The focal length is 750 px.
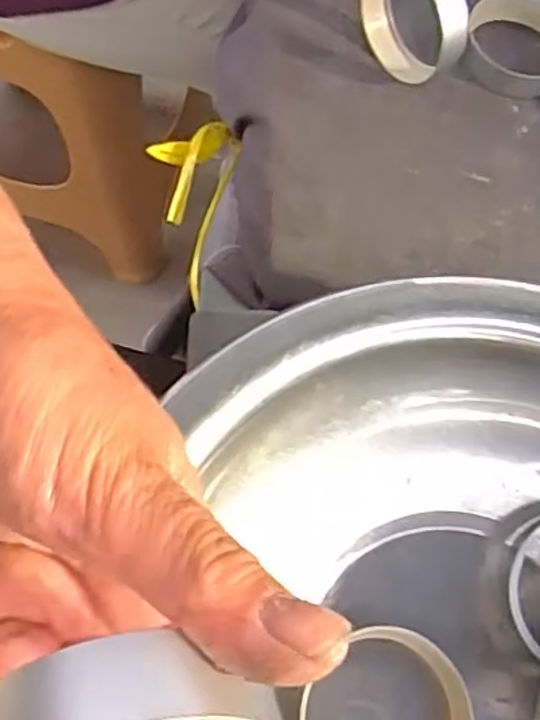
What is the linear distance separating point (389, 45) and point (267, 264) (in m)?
0.15

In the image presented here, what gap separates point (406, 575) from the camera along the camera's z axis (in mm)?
329

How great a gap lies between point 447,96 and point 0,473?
342 mm

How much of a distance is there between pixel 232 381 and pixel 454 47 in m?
0.24

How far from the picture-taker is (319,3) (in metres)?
0.43

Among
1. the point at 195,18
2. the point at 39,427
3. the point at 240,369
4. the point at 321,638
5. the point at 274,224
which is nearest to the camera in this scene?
the point at 321,638

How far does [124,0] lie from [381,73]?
300 mm

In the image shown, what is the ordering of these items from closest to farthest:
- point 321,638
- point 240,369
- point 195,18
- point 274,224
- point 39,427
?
point 321,638 → point 39,427 → point 240,369 → point 274,224 → point 195,18

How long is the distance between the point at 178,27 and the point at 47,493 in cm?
57.5

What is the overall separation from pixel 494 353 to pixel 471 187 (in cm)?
12.8

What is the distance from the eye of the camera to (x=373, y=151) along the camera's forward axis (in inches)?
15.88

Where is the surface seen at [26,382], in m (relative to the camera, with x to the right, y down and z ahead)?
(-0.052, 0.005, 0.166)

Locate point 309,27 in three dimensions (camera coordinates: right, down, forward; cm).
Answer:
(2.3, -19.5, 43.1)

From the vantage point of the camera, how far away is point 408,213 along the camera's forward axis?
389 millimetres

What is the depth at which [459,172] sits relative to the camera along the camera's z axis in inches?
15.62

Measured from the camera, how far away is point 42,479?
0.16 meters

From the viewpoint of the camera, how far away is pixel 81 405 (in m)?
0.17

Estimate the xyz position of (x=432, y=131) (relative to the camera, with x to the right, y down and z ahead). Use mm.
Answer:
(91, -127, 407)

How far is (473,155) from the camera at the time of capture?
399mm

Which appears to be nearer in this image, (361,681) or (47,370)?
(47,370)

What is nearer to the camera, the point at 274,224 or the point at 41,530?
the point at 41,530

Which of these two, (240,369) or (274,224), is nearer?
(240,369)

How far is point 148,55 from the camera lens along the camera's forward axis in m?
0.69
